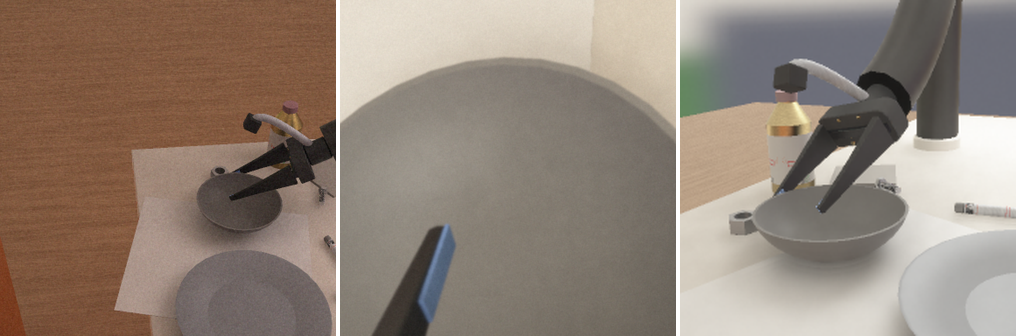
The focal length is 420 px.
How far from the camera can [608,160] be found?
14.4 cm

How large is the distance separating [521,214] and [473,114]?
42mm

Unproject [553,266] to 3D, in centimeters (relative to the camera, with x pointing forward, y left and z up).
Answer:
(15.3, -1.7, -3.6)

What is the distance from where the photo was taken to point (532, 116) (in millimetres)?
156

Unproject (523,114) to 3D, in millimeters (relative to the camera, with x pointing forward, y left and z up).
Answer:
(157, -6, 20)

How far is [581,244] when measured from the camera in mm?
152

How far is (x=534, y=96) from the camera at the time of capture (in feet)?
0.492

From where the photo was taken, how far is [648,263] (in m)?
0.134

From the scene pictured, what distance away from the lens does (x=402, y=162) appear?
17.2 cm

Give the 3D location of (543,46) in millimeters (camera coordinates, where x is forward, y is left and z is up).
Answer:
(194, -16, 56)

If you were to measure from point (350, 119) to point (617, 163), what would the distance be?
0.095 meters

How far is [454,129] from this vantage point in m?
0.167

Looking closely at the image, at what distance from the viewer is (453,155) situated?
17.2cm

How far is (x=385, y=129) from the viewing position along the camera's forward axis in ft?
0.545
